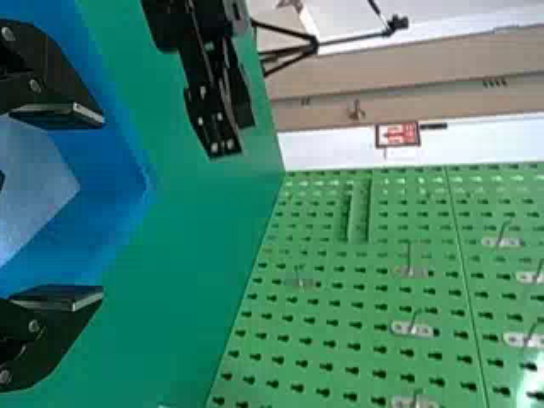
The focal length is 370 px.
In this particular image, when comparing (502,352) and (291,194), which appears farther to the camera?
(291,194)

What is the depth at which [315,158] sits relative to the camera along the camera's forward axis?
5.054 ft

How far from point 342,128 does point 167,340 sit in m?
1.320

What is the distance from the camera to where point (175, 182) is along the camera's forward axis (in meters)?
0.647

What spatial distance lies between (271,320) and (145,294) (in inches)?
14.03

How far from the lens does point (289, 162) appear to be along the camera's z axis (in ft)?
5.126

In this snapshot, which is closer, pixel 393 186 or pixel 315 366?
pixel 315 366

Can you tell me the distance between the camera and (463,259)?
84.9cm

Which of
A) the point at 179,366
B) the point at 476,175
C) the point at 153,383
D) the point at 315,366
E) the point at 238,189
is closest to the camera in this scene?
the point at 153,383

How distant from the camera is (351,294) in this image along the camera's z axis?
0.837 metres

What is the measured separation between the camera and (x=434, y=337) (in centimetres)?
72.3

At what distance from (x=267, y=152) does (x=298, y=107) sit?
92.1cm

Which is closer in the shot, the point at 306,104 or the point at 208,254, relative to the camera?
the point at 208,254

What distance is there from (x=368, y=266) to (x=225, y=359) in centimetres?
39.4

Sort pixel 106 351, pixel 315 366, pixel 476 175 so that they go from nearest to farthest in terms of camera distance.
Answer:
pixel 106 351, pixel 315 366, pixel 476 175

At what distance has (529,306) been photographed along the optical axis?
0.732 meters

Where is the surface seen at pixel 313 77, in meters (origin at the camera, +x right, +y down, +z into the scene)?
(0.246, -0.752, 2.191)

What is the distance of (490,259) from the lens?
83.4 centimetres

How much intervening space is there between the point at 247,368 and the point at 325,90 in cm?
163.1

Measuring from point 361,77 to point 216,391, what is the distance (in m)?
1.828

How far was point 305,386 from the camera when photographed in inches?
27.52

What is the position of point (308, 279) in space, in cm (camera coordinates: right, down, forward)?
(8.8, 18.4, 89.6)

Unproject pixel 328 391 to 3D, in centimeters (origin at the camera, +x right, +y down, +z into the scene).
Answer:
(10.7, 35.5, 69.0)
